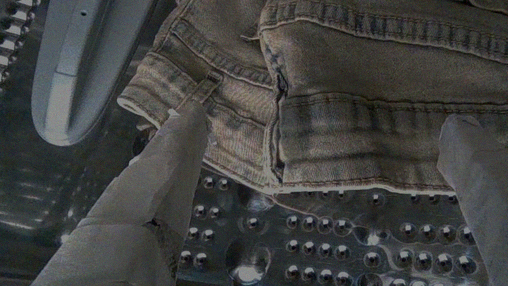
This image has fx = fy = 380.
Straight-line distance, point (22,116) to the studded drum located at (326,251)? 21.7 cm
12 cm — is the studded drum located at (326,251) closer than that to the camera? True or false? false
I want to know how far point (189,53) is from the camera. 26.6 cm
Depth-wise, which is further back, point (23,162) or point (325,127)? point (23,162)
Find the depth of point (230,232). 25.3 cm
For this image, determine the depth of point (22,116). 26.6 cm
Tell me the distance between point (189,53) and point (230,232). 12.5 cm
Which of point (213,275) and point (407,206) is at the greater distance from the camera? point (213,275)
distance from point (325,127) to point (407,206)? 9.1 cm
